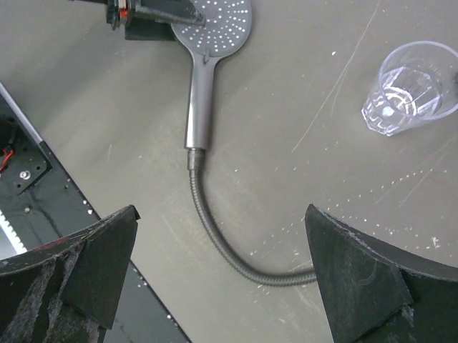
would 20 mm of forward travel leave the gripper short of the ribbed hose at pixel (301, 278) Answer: yes
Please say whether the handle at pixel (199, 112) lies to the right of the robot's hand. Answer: no
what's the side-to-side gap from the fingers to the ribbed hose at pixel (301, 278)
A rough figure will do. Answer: Roughly 9 cm right for the ribbed hose at pixel (301, 278).
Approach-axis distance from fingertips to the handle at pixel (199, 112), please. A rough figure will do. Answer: About 24 cm, forward only.
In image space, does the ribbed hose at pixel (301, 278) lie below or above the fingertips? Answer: The ribbed hose at pixel (301, 278) appears below the fingertips in the picture.
